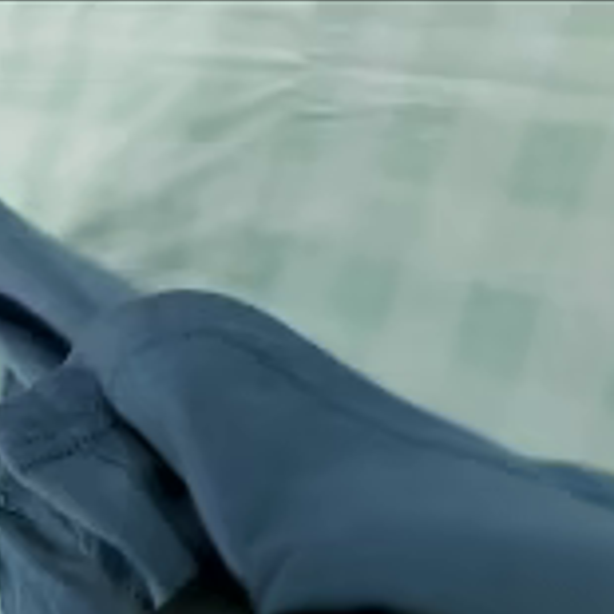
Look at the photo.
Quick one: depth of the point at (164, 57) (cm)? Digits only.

60.9

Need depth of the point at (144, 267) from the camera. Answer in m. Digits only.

0.584

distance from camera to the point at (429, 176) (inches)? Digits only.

18.0

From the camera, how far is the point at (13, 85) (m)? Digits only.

0.719

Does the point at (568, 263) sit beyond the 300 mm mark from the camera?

Yes

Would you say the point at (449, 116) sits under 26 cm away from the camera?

No

